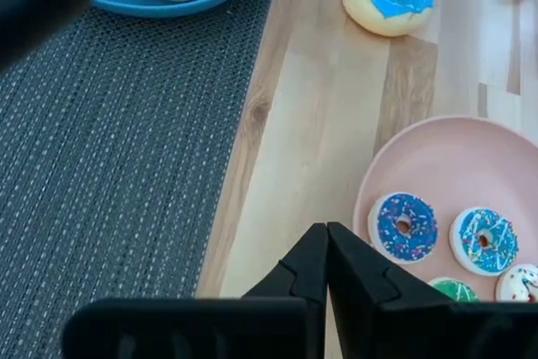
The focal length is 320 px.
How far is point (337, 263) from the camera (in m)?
0.085
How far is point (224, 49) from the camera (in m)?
0.255
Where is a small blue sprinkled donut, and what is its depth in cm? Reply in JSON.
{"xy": [402, 220], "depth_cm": 22.3}
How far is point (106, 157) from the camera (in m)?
0.216
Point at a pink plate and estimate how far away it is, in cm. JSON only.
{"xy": [457, 160], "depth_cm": 25.9}
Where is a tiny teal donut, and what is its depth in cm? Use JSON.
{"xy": [483, 240], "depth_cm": 23.6}
